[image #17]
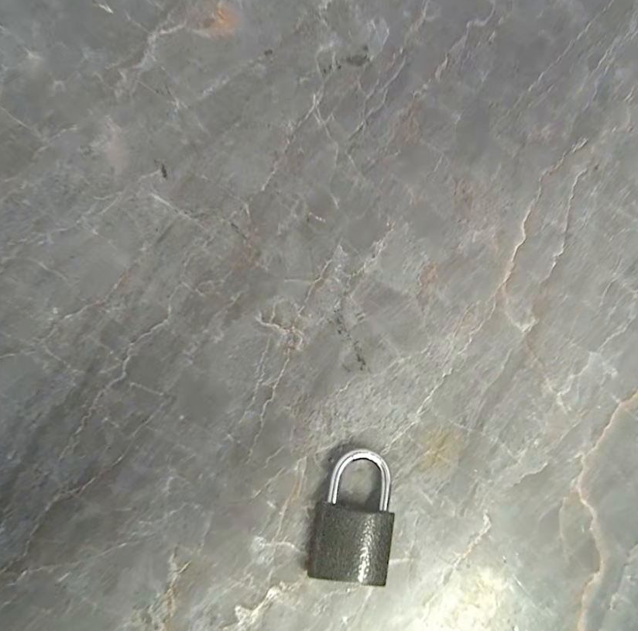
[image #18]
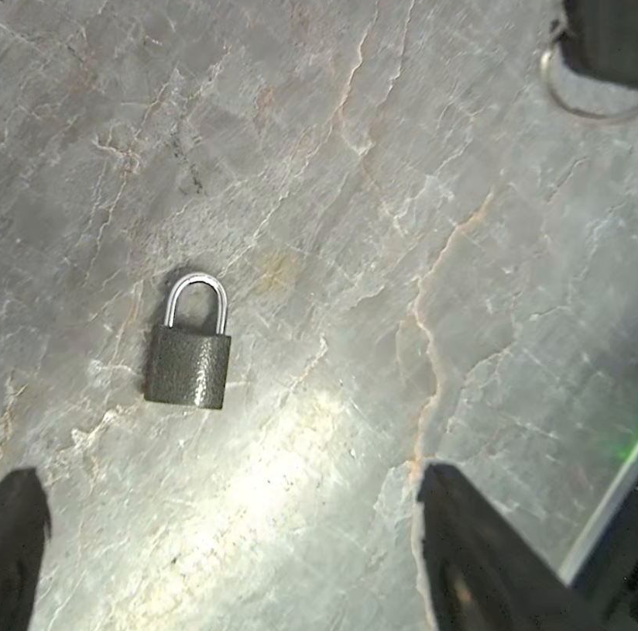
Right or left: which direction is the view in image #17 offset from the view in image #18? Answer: left
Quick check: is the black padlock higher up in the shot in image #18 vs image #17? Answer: yes
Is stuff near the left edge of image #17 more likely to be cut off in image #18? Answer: yes
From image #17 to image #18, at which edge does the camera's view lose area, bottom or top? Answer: top
